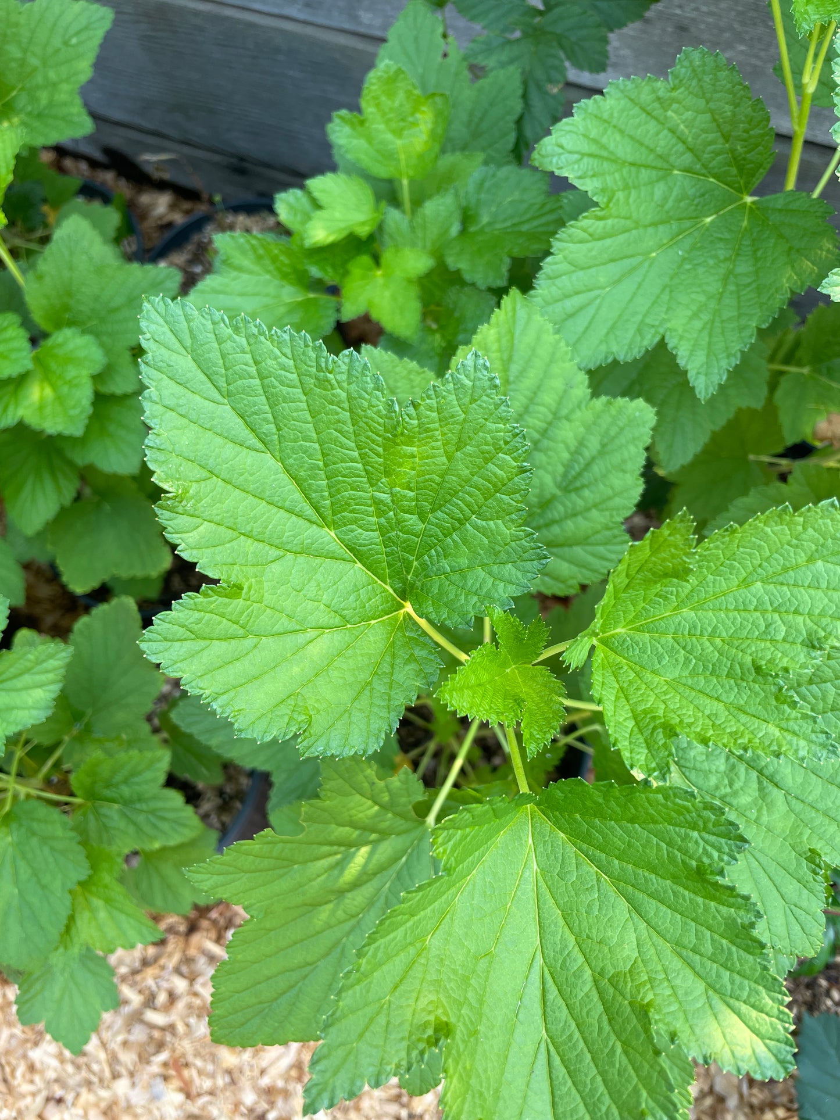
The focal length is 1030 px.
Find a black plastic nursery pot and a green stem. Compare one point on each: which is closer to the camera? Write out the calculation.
Black plastic nursery pot: pixel (202, 224), depth ≈ 55.6 cm
Green stem: pixel (808, 99), depth ≈ 28.1 cm
Compare the depths: 28.1 < 55.6
Closer to the camera: green stem
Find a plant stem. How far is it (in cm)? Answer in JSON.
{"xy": [451, 774], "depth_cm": 27.8}
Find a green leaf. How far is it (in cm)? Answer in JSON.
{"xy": [321, 524], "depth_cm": 23.4}
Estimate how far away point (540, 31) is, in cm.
37.2
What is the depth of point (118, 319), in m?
0.360
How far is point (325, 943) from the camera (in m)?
0.276
